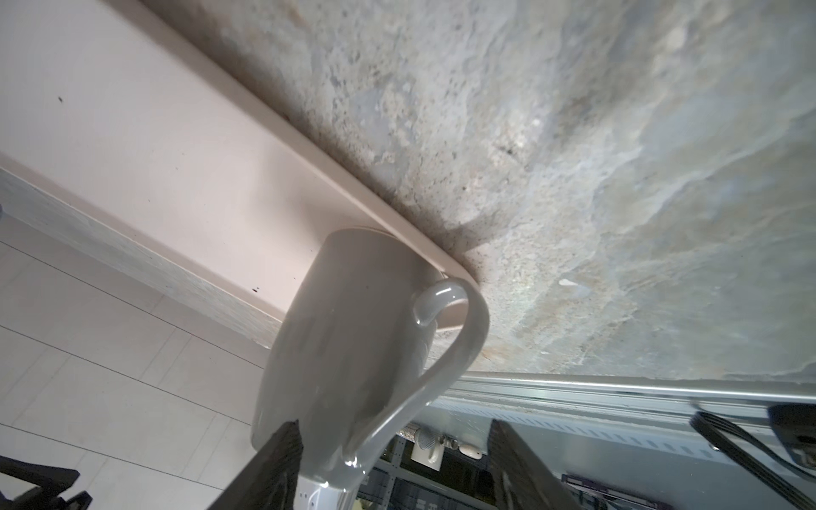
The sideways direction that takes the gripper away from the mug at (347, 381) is right.
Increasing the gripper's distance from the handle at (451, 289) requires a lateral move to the left.
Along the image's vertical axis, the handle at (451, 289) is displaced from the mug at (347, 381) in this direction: up.
